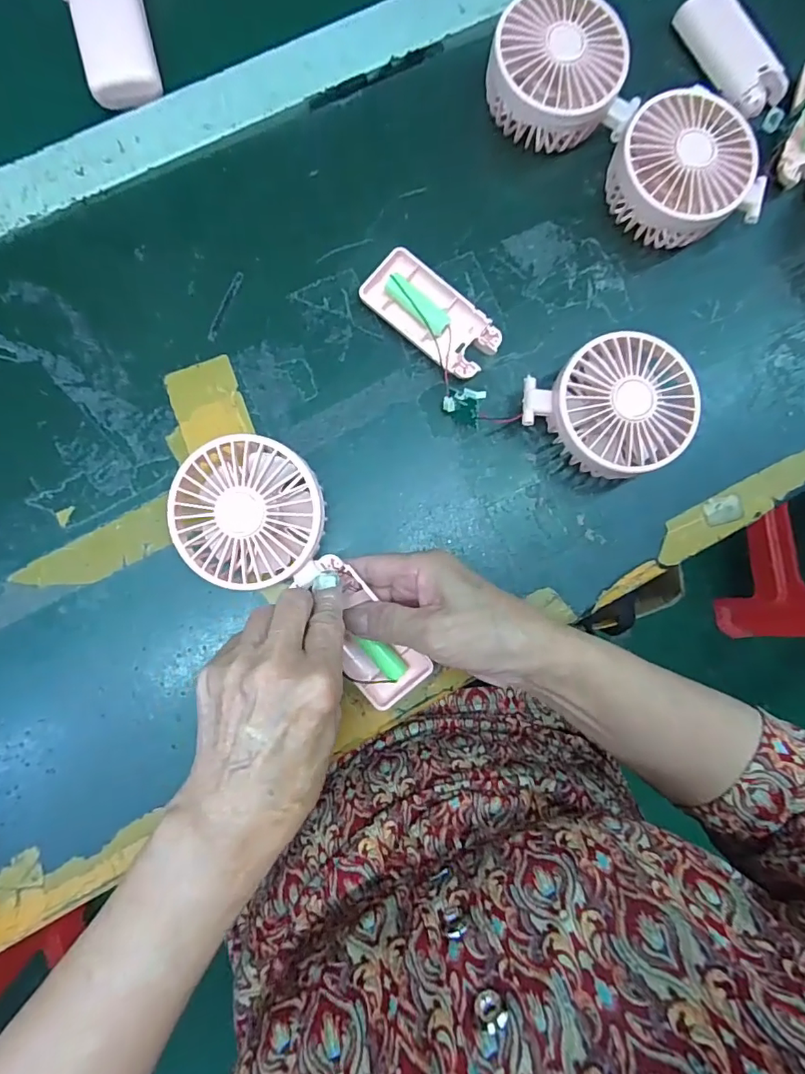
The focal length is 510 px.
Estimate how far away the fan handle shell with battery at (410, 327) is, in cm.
34.4
